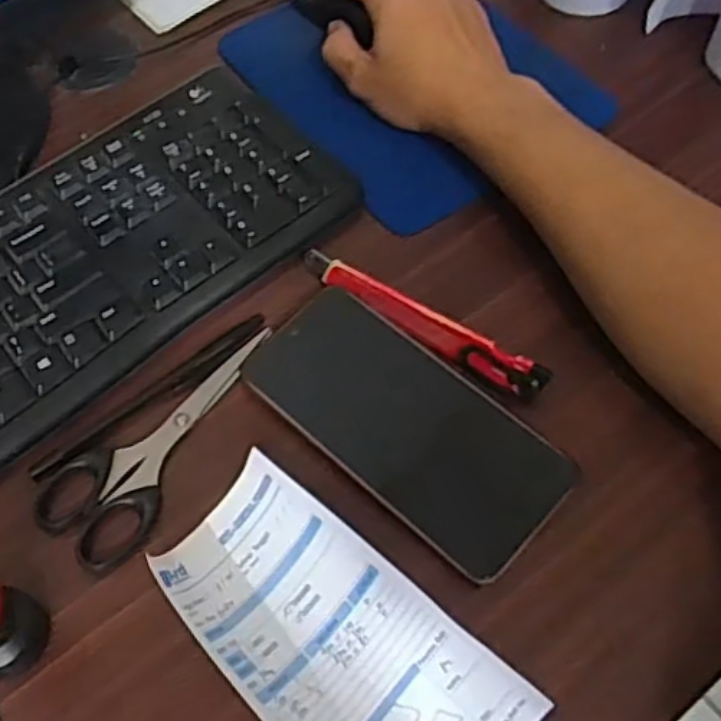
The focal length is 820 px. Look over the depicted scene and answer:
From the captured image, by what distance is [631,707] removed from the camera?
37.5 centimetres

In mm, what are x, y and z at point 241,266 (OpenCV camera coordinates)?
(-70, -53, 453)

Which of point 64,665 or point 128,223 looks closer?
point 64,665

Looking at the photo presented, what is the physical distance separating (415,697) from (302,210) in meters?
0.26

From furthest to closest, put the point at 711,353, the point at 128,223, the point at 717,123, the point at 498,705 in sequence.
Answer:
the point at 717,123, the point at 128,223, the point at 711,353, the point at 498,705

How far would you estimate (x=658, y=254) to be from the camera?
1.336ft

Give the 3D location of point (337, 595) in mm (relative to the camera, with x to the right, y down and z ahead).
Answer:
(-14, 106, 379)

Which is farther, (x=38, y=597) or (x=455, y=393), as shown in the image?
(x=455, y=393)

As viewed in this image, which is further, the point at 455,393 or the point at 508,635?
the point at 455,393

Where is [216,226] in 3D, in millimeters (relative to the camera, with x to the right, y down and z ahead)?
(-86, -78, 461)

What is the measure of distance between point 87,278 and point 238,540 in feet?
0.55

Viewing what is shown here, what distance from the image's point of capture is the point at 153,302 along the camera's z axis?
43.4 cm

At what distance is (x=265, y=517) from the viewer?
394 mm

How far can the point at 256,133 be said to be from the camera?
496 mm

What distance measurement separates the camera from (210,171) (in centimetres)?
47.9

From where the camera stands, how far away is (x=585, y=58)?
1.900 ft

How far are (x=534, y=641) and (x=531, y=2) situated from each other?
438mm

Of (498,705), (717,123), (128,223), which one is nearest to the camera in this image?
(498,705)

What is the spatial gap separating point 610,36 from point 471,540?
0.37 metres

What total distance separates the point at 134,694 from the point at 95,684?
0.02 meters

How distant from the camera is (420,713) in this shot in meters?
0.36

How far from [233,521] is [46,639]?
0.10 m

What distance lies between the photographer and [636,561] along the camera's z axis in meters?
0.40
